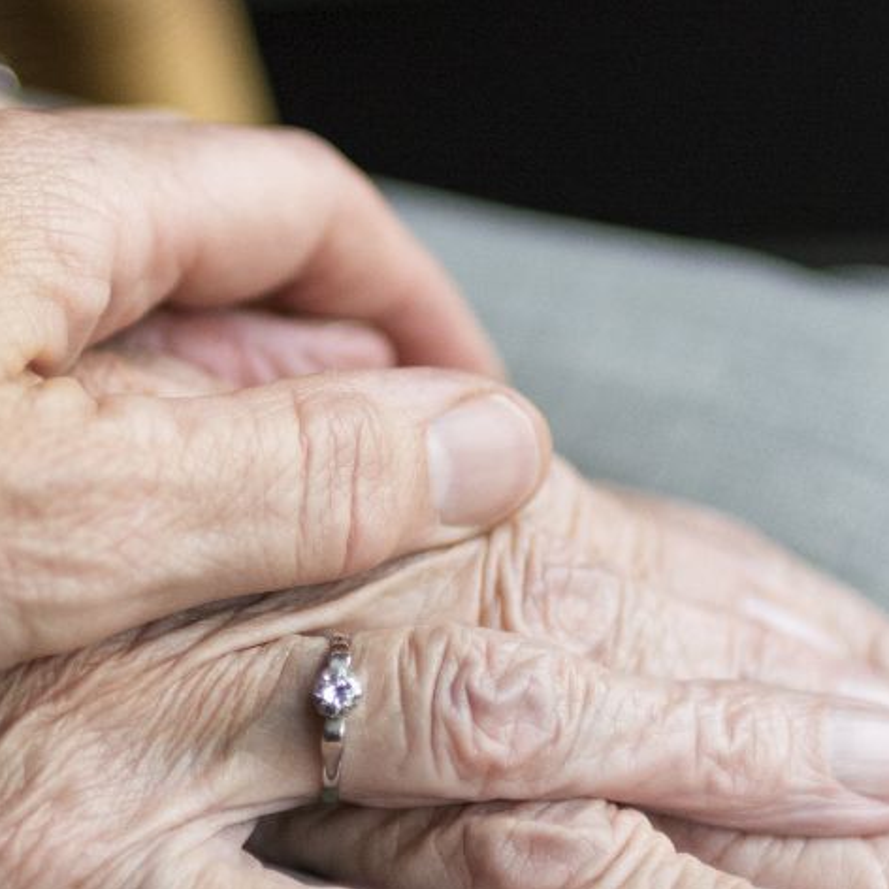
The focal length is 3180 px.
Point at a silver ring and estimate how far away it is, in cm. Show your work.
Pixel: (334, 712)
Edge pixels: (326, 803), (341, 635)
Span in pixels = √((341 - 326)² + (803 - 635)²) = 169 px
Actual span ≈ 1.7 cm
Depth = focal length · actual span / span in pixels = 3180 · 1.7 / 169 = 32.0 cm
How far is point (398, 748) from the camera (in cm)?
31.9
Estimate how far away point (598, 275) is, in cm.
42.4
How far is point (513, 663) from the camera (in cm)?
32.1
